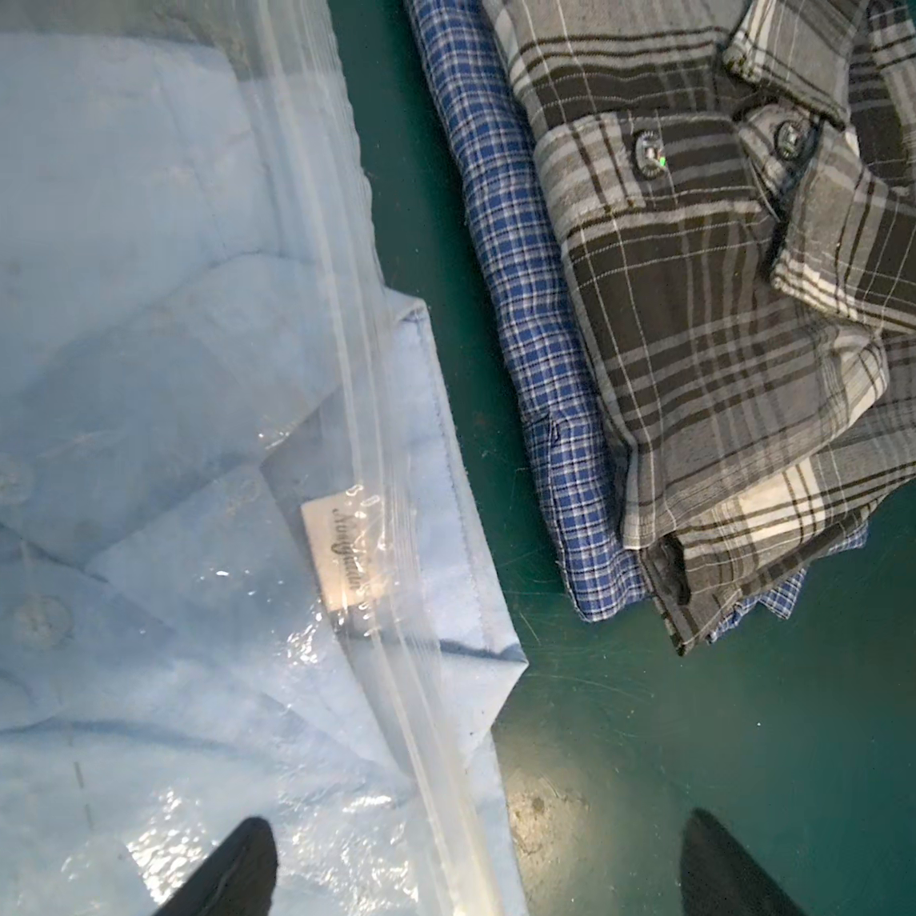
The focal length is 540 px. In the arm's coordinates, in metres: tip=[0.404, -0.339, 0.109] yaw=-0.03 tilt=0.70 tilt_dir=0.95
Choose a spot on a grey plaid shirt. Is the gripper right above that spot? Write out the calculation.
Grey plaid shirt: pixel (742, 131)
Spot straight below the gripper: (376, 689)
Error right in the image ~ 0.124 m
Error up in the image ~ 0.180 m
Image right, in the arm's axes = (cos(yaw), sin(yaw)) = (cos(-0.03), sin(-0.03)) = (1.000, -0.030)
Image up, in the arm's axes = (-sin(yaw), cos(yaw)) = (0.030, 1.000)
Move = error right * image right + error up * image up = 0.124 * (1.000, -0.030) + 0.180 * (0.030, 1.000) = (0.129, 0.176) m
Target = tip + move = (0.404, -0.339) + (0.129, 0.176) = (0.533, -0.163) m
Length of the move = sqrt(0.129**2 + 0.176**2) = 0.218 m
Lined up (within 0.02 m)? 0.218 >= 0.02, so no
